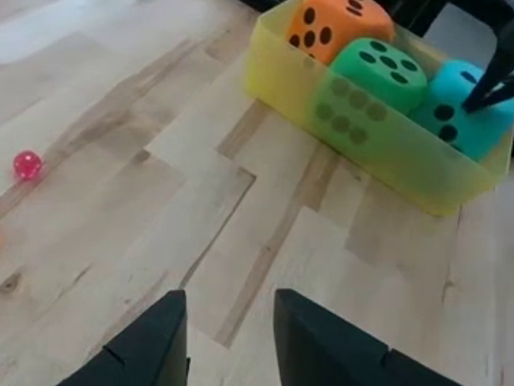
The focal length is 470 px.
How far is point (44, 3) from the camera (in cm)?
45.9
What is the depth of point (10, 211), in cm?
30.2
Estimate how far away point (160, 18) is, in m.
0.509
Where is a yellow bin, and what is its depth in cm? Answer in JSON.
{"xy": [405, 176], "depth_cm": 42.1}
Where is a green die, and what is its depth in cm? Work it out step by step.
Location: (370, 82)
Opposite edges: (341, 51), (423, 93)
Size in pixels = √((423 − 341)² + (93 − 51)²) = 92 px
True size ≈ 7.8 cm
Depth = focal length × true size ÷ size in pixels = 470 × 7.8 ÷ 92 = 39.8 cm
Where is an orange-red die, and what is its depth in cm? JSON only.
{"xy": [339, 24], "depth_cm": 46.2}
